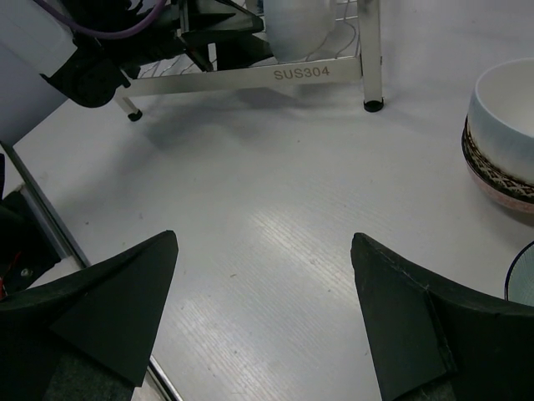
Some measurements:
Under 0.53 meters from my fingertips to the dish rack seen at (329, 66)? Answer: yes
Find the distance between the rack leg seen at (368, 73) and the camera. Use a full sentence. Answer: The rack leg seen at (368, 73) is at a depth of 0.358 meters.
How much approach distance remains between the fingertips and the white bowl seen at (501, 108)? Use a full sentence. Answer: To be level with the white bowl seen at (501, 108), the gripper must still advance 0.134 meters.
